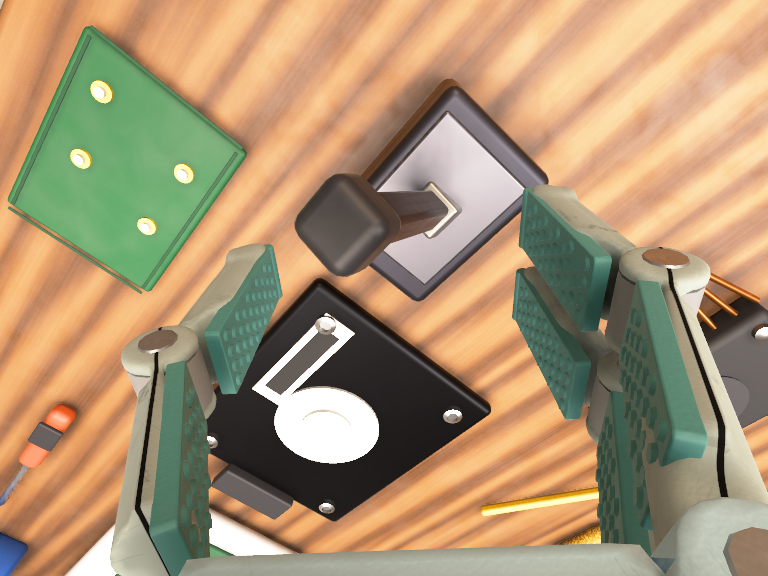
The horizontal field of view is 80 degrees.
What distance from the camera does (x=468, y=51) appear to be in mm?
332

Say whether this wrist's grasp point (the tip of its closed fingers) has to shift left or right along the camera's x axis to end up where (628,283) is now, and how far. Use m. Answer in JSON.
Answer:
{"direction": "right", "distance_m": 0.042}

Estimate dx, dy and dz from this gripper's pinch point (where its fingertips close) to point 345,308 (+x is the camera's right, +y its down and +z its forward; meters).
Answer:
(-0.040, 0.020, 0.297)

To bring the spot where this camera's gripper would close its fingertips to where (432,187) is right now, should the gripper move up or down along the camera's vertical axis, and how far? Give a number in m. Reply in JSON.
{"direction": "up", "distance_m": 0.068}

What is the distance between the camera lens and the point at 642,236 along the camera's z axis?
396 mm

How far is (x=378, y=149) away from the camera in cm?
37.0

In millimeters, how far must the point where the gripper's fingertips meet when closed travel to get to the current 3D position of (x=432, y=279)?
231

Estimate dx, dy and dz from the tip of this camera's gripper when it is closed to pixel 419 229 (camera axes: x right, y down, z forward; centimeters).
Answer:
(1.8, -3.5, 14.7)

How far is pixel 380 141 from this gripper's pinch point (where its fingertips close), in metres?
0.26

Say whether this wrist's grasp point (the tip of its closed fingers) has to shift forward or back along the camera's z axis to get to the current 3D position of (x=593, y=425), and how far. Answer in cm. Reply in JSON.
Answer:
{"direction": "back", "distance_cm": 2.6}

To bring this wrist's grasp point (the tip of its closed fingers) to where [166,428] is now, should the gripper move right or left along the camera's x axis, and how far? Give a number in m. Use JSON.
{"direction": "left", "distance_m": 0.039}

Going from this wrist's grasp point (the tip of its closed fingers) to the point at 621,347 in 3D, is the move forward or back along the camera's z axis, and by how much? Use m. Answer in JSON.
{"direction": "back", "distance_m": 0.046}

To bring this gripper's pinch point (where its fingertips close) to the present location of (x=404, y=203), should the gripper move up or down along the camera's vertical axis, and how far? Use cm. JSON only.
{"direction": "up", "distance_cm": 4.4}

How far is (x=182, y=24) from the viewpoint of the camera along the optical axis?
1.090 ft

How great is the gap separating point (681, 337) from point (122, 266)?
46.4cm

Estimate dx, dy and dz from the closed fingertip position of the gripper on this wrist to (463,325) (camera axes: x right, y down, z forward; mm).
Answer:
(75, 38, 321)

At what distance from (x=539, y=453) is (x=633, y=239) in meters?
0.28

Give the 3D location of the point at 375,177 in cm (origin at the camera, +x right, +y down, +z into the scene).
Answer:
(-0.6, -7.8, 32.3)

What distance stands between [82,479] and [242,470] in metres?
0.24

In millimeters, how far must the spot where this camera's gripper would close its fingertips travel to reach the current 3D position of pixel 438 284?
236
